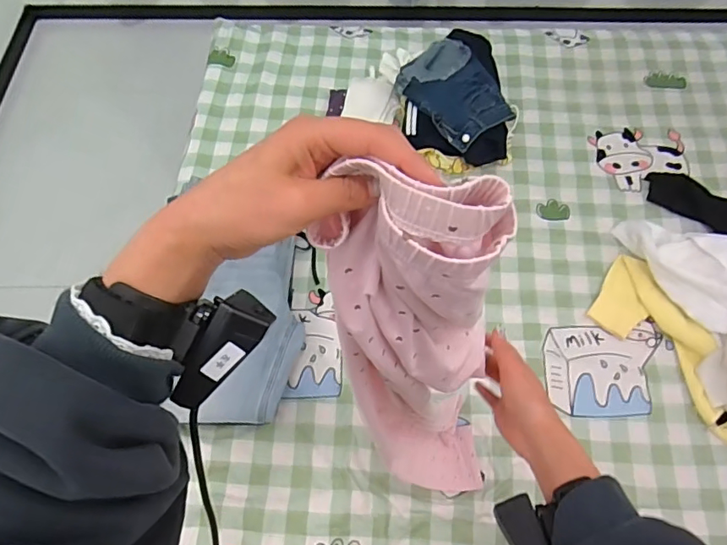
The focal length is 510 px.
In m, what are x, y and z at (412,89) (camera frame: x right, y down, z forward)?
(0.120, -0.440, 1.245)

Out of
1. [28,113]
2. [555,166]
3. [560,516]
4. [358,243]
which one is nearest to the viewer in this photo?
[358,243]

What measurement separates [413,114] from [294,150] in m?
1.071

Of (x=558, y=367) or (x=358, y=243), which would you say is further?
(x=558, y=367)

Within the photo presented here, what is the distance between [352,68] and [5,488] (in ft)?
4.425

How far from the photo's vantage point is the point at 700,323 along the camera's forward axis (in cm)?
100.5

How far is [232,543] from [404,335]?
702mm

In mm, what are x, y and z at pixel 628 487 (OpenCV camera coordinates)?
(492, 399, 919)

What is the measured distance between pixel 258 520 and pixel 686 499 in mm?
777

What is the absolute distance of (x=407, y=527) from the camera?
0.887 m

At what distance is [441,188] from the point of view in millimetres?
250

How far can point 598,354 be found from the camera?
3.383 ft

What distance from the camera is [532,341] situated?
1.028 m

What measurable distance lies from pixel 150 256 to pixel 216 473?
0.799 metres

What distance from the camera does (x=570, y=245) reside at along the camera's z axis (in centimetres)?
113.5

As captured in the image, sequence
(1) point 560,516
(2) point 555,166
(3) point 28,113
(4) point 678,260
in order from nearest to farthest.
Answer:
(1) point 560,516
(4) point 678,260
(2) point 555,166
(3) point 28,113

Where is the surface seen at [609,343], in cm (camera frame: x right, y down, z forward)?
(51.2, 14.8, 104.0)

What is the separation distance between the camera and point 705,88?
131.7cm

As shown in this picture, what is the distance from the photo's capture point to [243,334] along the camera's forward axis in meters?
0.290

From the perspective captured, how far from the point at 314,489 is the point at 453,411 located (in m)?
0.290

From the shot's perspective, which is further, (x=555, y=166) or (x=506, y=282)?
(x=555, y=166)

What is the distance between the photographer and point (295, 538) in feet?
2.937

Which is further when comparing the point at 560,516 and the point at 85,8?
the point at 85,8
